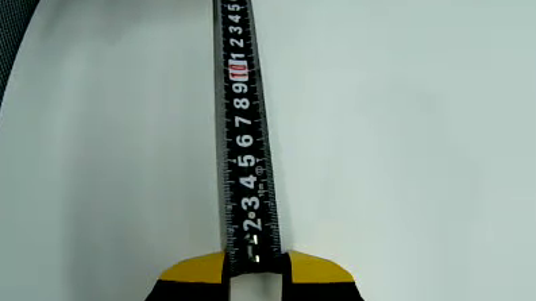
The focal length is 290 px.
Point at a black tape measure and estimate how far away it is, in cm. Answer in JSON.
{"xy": [246, 176], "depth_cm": 11.9}
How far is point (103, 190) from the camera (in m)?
0.138
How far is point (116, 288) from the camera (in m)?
0.117
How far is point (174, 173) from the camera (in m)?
0.142
